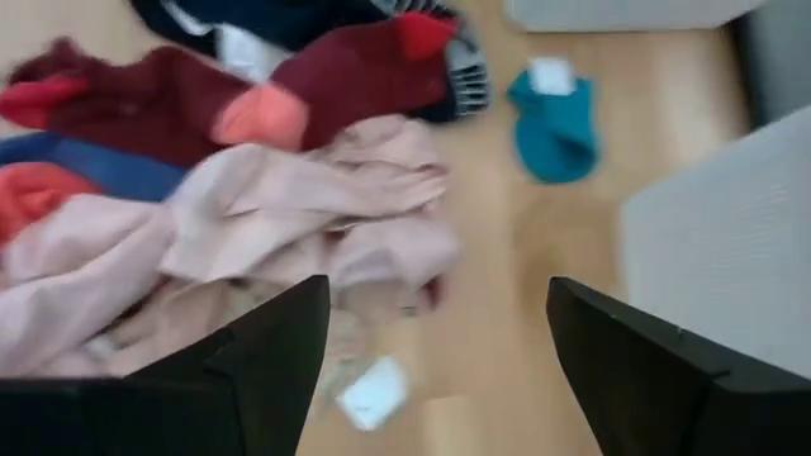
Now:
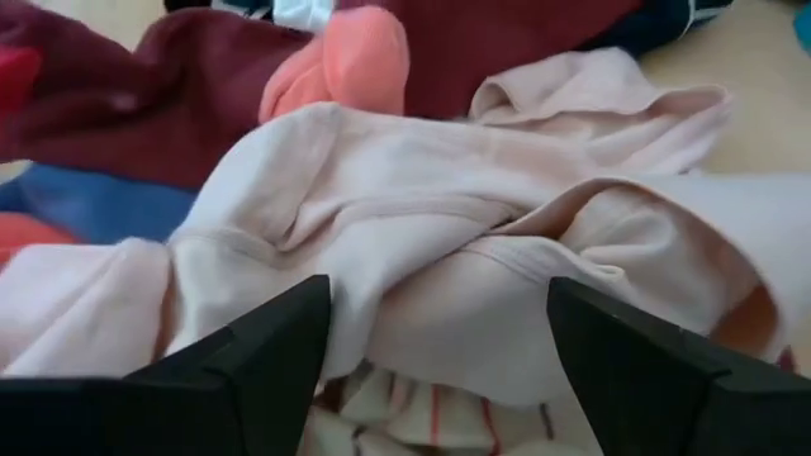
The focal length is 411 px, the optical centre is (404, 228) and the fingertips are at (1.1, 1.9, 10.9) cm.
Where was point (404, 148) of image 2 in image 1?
[295, 175]
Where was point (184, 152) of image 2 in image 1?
[162, 139]
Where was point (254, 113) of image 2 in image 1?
[210, 125]
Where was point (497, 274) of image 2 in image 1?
[328, 248]
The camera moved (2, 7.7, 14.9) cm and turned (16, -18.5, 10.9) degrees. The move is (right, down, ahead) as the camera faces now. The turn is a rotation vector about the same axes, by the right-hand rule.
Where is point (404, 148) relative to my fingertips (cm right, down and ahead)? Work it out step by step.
In image 1: (295, 175)
Lens distortion: small
With the camera's turn undone = (295, 175) rotated by (-16, 18.5, -10.9) degrees = (433, 299)
Shift in y = 299 - 148 = 151 px
Pixels from centre = 299 - 228 = 71 px
Depth = (focal length × move down - pixels from centre × move ahead) / shift = (411 × 7.7 - 71 × 14.9) / 151 = (3164.7 - 1057.9) / 151 = 2106.8 / 151 = 14.0 cm
Right of the camera = (x - centre x) × depth / focal length = (404 - 404) × 14.0 / 411 = 0.0 cm
Down from the camera = (y - centre y) × depth / focal length = (148 - 228) × 14.0 / 411 = -2.7 cm
Offset = (right, down, depth) - fingertips = (0.0, -2.7, 14.0) - (1.1, 1.9, 10.9) = (-1.1, -4.6, 3.1) cm
Would the fingertips close on that exact spot? no
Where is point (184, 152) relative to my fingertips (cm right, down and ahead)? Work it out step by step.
In image 1: (162, 139)
Lens distortion: small
With the camera's turn undone = (162, 139) rotated by (-16, 18.5, -10.9) degrees = (317, 289)
Shift in y = 289 - 152 = 137 px
Pixels from centre = 289 - 228 = 61 px
Depth = (focal length × move down - pixels from centre × move ahead) / shift = (411 × 7.7 - 61 × 14.9) / 137 = (3164.7 - 908.9) / 137 = 2255.8 / 137 = 16.5 cm
Right of the camera = (x - centre x) × depth / focal length = (184 - 404) × 16.5 / 411 = -8.8 cm
Down from the camera = (y - centre y) × depth / focal length = (152 - 228) × 16.5 / 411 = -3.1 cm
Offset = (right, down, depth) - fingertips = (-8.8, -3.1, 16.5) - (1.1, 1.9, 10.9) = (-9.9, -5.0, 5.6) cm
Would the fingertips close on that exact spot? no
